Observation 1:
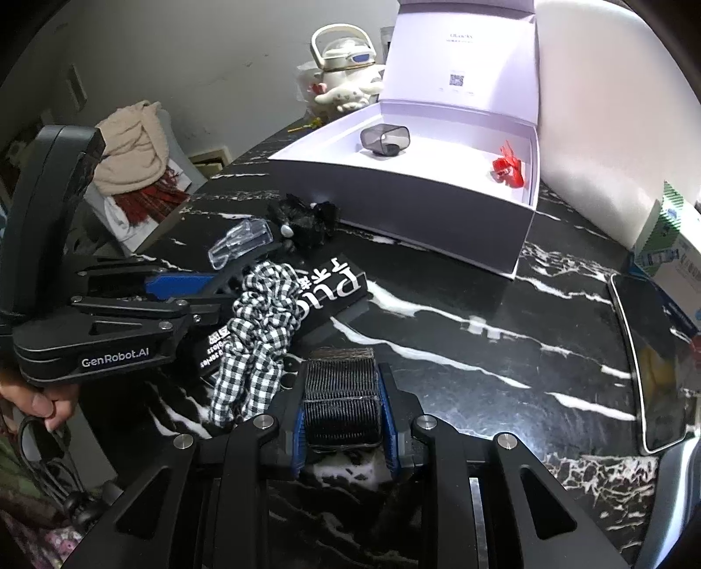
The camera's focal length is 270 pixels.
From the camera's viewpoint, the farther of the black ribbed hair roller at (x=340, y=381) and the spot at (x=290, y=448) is the black ribbed hair roller at (x=340, y=381).
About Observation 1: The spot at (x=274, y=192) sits 29.2 cm from the camera.
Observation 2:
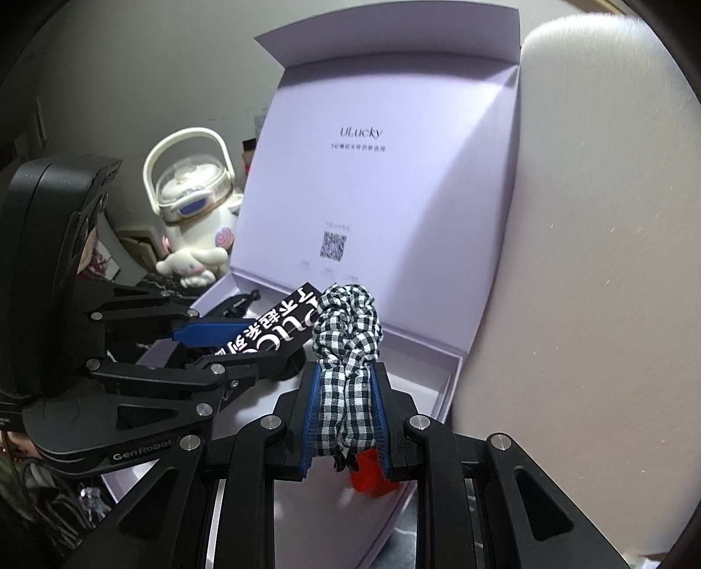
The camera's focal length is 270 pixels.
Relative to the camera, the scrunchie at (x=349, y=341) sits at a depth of 12.1 cm.
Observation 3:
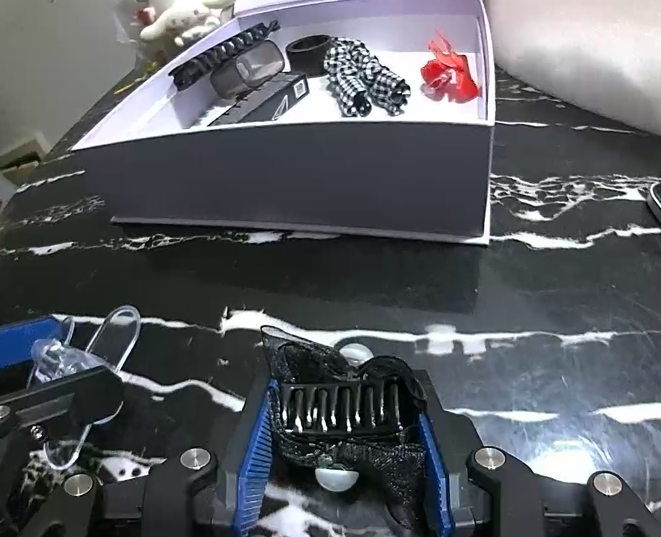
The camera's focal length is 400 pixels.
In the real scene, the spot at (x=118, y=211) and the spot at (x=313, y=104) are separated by 15.1 cm, point to point.
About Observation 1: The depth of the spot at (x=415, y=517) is 9.2 cm.
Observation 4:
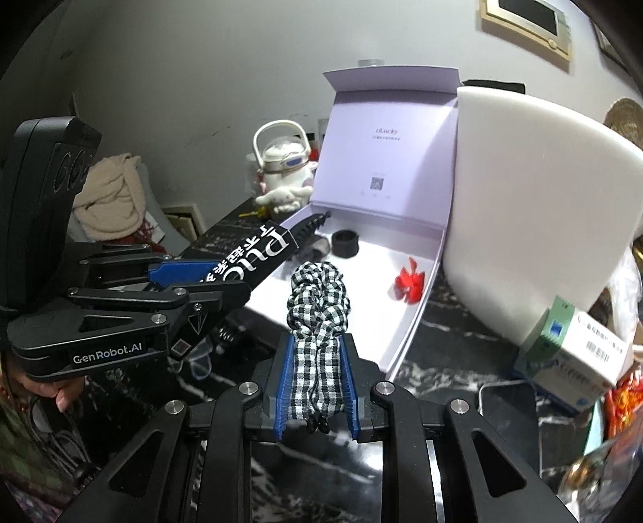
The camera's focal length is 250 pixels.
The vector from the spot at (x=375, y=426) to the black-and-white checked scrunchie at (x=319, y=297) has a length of 7.4 cm.
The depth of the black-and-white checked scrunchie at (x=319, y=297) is 12.8 cm.
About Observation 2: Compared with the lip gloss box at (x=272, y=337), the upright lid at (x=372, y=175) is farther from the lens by 2.5 cm.
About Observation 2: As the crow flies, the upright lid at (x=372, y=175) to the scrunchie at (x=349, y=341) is 11.9 cm.
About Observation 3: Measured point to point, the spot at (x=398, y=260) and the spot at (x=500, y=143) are 10.6 cm apart.
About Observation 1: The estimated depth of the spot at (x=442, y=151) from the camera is 28.9 cm.
